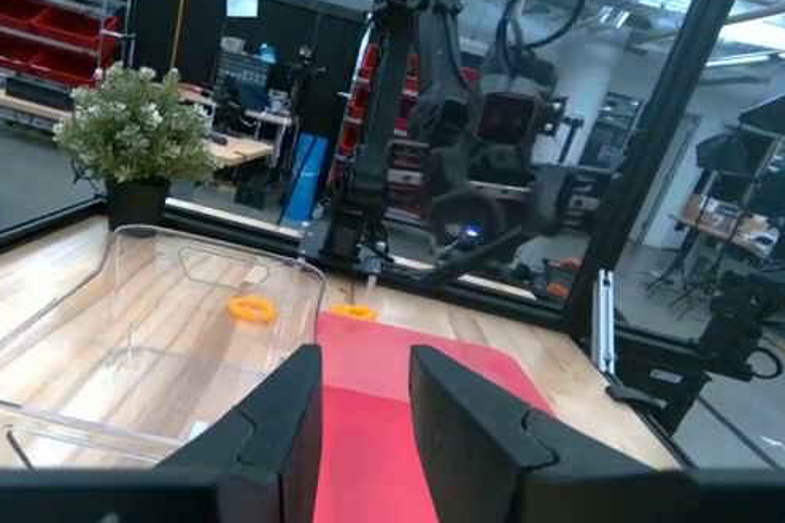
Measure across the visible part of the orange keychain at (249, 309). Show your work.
Actual span ~ 5.3 cm
Edge pixels: (229, 309), (275, 309)
Span in pixels = 275 - 229 = 46 px
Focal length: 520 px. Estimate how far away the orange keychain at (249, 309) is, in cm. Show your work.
Depth = focal length * actual span / span in pixels = 520 * 5.3 / 46 = 59.9 cm
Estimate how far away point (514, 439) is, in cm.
6.6
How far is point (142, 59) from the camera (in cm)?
349.3
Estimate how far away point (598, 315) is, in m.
0.747
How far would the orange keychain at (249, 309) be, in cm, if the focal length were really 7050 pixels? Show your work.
Depth = focal length * actual span / span in pixels = 7050 * 5.3 / 46 = 812.3 cm
